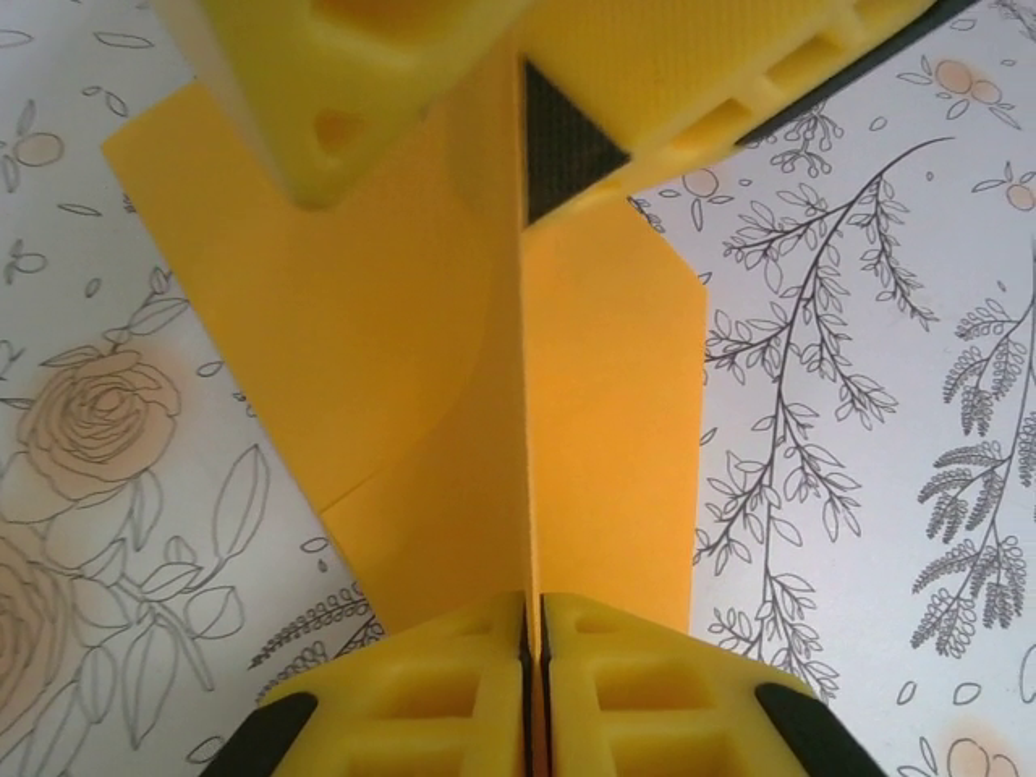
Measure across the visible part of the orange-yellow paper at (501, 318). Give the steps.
Physical size ≈ 9.2 cm
Edge pixels: (278, 450), (650, 231)
Apparent size = √((650 − 278)² + (450 − 231)²) = 432 px
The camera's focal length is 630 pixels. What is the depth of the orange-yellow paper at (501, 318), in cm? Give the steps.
Depth = focal length × physical size / apparent size = 630 × 9.2 / 432 = 13.4 cm
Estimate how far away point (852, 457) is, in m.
0.132
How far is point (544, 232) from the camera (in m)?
0.139
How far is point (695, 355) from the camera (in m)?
0.135
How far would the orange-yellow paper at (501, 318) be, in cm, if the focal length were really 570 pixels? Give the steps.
Depth = focal length × physical size / apparent size = 570 × 9.2 / 432 = 12.1 cm
